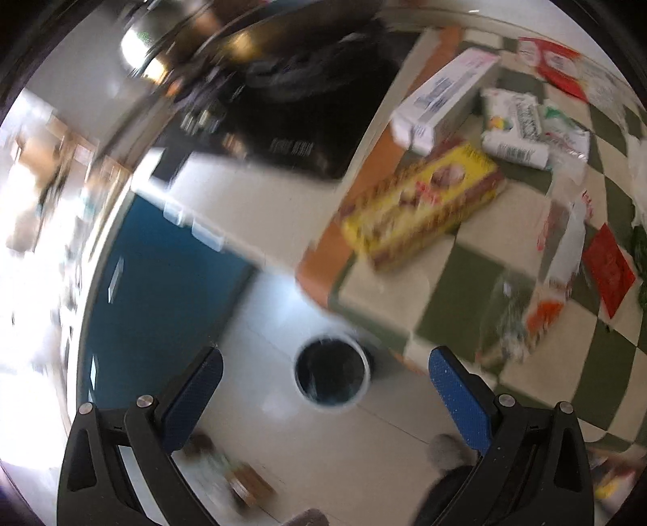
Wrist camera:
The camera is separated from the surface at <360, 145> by 24.6 cm.
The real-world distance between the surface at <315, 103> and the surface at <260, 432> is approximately 128.2 cm.
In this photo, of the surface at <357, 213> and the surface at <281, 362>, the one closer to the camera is the surface at <357, 213>.
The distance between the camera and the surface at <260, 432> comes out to 100.8 cm.
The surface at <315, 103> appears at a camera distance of 30.1 cm.
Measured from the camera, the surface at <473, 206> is 17.3 cm away.
